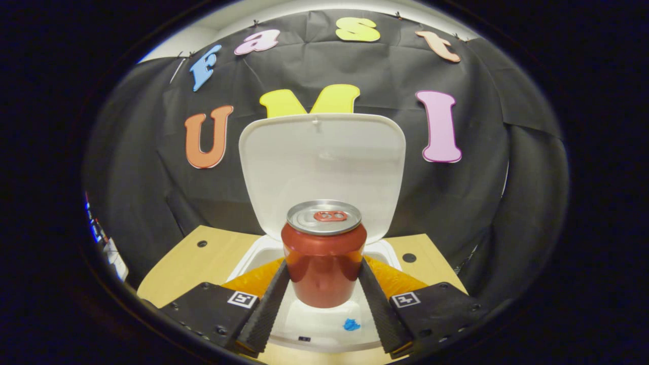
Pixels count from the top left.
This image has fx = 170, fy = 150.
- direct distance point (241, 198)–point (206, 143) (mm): 328
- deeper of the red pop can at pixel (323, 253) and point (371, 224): point (371, 224)
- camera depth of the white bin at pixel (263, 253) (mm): 204
